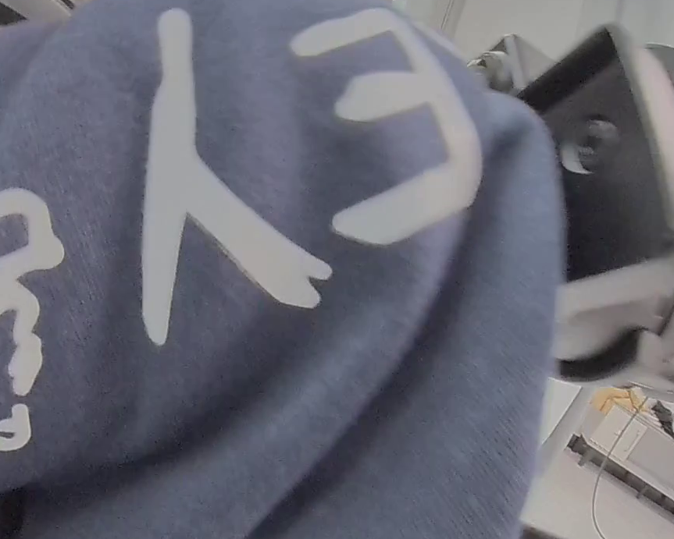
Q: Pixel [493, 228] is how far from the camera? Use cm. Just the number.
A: 6.5
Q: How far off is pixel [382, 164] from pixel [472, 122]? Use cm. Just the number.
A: 2.0
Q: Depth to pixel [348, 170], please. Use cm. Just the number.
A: 5.6
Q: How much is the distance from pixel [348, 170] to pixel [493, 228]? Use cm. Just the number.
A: 2.6
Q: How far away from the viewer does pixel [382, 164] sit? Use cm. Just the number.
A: 5.6
